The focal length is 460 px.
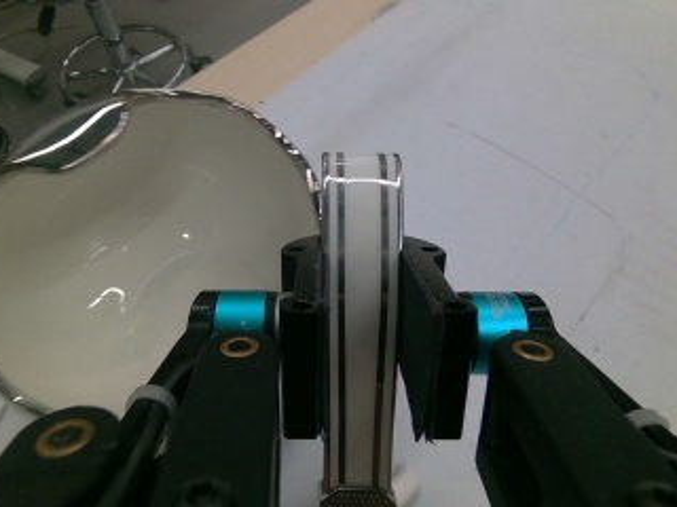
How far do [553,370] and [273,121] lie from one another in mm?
282

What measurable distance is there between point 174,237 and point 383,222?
16.2 centimetres

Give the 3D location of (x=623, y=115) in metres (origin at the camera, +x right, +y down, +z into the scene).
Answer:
(0.191, -0.093, 0.317)

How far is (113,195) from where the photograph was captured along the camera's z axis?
18.6cm

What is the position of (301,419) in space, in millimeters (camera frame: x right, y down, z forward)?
(-7, 30, 82)

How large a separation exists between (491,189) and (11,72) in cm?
144.5

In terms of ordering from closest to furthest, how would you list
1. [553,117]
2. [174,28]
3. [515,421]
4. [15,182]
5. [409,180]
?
[515,421] < [15,182] < [409,180] < [553,117] < [174,28]

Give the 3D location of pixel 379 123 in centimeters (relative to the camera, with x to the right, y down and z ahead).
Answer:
(2.8, -8.8, 31.4)

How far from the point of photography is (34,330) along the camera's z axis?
0.524 feet

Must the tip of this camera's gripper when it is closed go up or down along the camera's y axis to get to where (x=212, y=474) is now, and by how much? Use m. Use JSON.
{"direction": "down", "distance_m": 0.016}

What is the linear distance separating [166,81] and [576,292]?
47.40 inches

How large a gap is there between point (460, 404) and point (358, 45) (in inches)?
13.20

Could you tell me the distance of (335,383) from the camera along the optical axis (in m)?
0.086

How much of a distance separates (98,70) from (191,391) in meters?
1.434

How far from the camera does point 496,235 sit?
0.881 ft

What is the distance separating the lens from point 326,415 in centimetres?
8.7

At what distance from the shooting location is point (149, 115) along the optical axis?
169 millimetres

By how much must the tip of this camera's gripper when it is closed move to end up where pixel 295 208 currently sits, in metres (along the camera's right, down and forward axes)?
(-0.022, -0.026, 0.072)

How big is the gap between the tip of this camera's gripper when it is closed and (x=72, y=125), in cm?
11.1

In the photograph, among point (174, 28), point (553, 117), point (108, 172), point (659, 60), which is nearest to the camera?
point (108, 172)

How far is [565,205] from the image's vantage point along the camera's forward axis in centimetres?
27.9

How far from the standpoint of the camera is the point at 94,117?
5.95 inches

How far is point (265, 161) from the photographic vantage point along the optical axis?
0.613ft

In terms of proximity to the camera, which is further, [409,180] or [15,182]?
[409,180]

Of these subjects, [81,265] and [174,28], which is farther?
[174,28]

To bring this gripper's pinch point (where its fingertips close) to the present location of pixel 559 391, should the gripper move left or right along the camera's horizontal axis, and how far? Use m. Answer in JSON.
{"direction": "right", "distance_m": 0.025}

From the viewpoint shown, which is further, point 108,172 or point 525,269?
point 525,269
